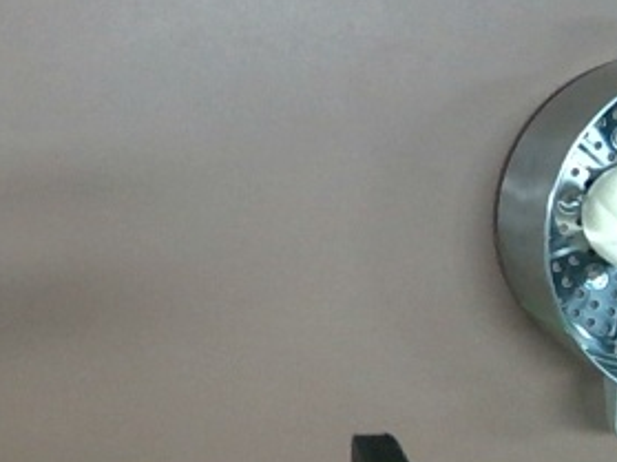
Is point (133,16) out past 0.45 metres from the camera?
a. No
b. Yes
b.

